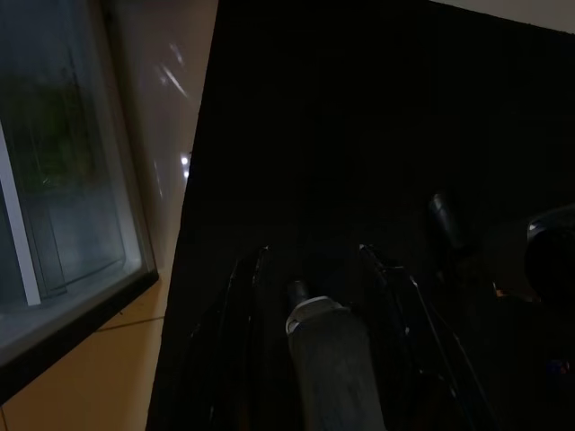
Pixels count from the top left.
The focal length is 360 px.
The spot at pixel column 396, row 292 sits 0.08 m from the camera.
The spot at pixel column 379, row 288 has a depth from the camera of 0.08 m.
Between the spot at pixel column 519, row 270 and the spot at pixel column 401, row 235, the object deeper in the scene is the spot at pixel column 401, row 235.
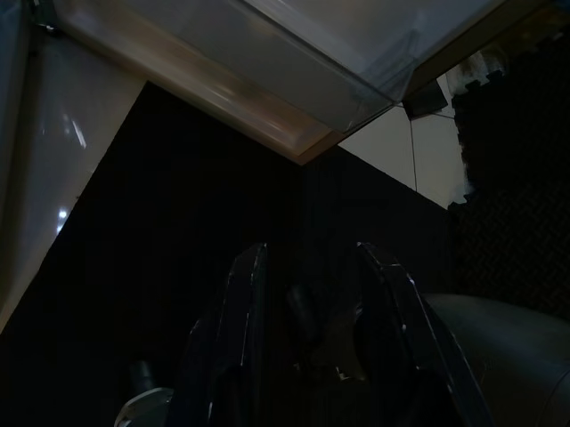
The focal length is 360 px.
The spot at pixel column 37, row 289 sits 0.55 m from the camera.
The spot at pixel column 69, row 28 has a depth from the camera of 0.58 m.
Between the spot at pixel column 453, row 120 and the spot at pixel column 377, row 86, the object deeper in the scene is the spot at pixel column 453, row 120.
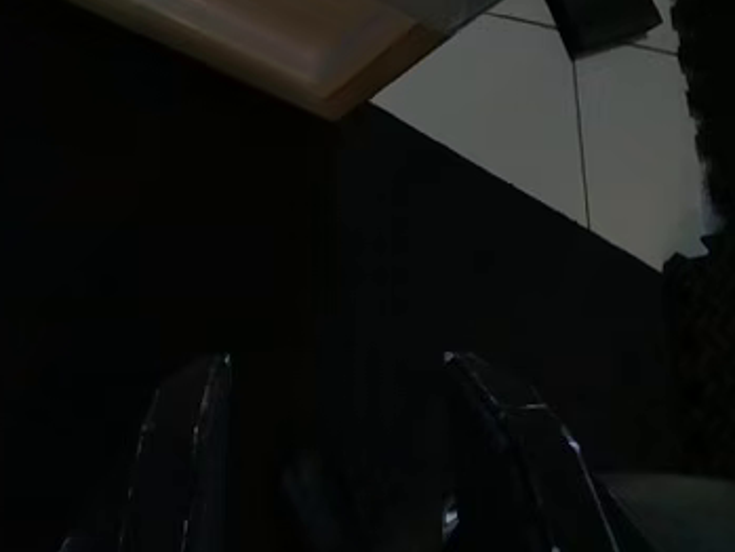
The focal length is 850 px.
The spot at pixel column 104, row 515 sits 0.07 m from the camera.
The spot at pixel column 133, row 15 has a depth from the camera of 0.68 m.
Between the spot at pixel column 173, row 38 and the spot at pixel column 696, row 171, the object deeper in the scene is the spot at pixel column 696, row 171.
